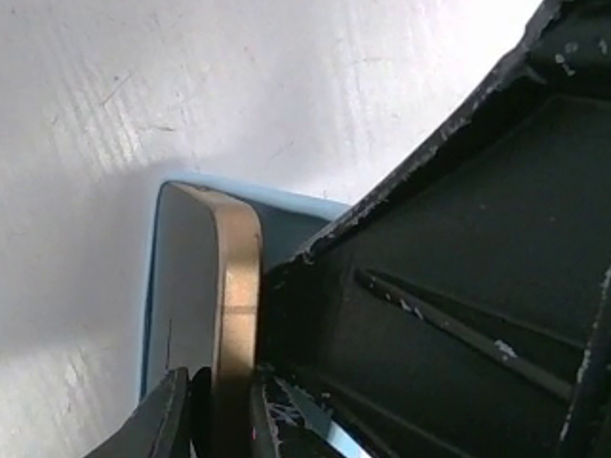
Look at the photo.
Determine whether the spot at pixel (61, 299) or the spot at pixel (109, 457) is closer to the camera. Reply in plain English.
That would be the spot at pixel (109, 457).
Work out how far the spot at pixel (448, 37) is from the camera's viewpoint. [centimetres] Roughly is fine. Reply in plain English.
I'd estimate 19 cm.
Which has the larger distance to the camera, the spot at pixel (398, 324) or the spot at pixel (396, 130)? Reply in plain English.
The spot at pixel (396, 130), by depth.
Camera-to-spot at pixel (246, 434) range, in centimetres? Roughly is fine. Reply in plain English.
The spot at pixel (246, 434) sits about 12 cm away.
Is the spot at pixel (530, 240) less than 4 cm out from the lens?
No
